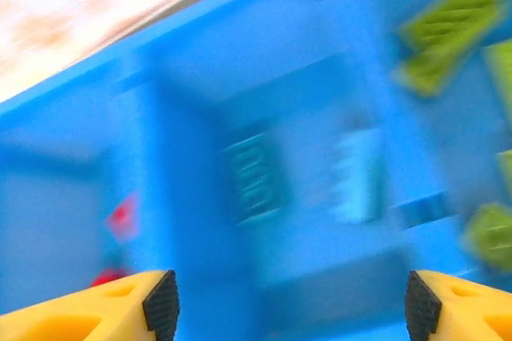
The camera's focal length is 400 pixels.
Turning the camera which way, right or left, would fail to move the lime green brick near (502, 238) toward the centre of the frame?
left
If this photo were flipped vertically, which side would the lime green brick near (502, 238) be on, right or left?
right
